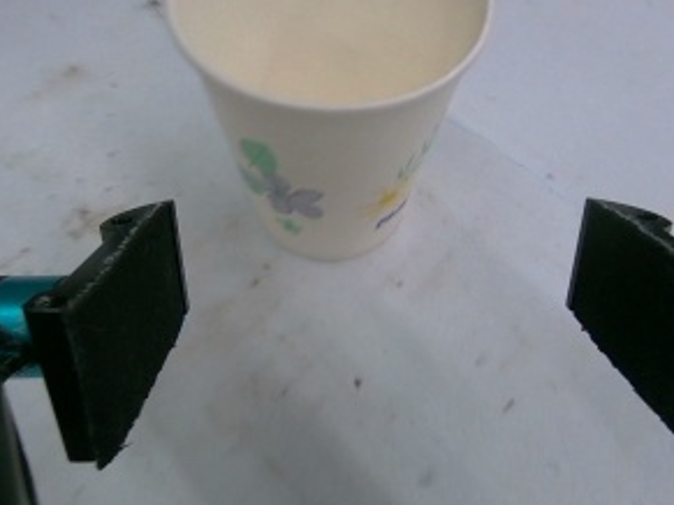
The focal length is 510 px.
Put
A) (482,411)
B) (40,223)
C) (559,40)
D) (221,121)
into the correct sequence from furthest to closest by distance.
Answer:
(559,40)
(40,223)
(482,411)
(221,121)

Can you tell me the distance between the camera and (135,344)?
0.08 meters

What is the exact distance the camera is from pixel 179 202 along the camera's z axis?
0.18 metres

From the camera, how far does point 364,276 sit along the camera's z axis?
16.5cm

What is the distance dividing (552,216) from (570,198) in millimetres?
12

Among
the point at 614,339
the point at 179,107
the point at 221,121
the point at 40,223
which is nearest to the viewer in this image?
the point at 614,339

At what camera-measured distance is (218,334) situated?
6.08 inches

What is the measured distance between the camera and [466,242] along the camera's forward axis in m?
0.17

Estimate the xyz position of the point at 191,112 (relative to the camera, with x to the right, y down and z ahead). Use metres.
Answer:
(-0.057, -0.055, 0.197)

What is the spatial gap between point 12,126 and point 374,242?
0.479 ft

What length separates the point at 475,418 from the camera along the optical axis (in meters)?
0.14

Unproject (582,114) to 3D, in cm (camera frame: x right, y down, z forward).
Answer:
(9.8, -5.5, 20.1)

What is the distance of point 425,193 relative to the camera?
0.18 meters

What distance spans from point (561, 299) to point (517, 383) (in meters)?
0.03

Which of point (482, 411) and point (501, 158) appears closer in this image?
point (482, 411)

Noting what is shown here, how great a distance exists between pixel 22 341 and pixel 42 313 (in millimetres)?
10

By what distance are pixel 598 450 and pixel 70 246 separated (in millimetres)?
175

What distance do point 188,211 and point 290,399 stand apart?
7.4 centimetres

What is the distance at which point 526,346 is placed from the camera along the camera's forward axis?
15.5 cm

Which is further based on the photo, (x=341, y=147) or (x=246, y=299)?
(x=246, y=299)

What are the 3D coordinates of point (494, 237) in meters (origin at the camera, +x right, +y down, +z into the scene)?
(0.054, -0.005, 0.173)

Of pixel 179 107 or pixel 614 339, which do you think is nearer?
pixel 614 339

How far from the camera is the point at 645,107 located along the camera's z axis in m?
0.20
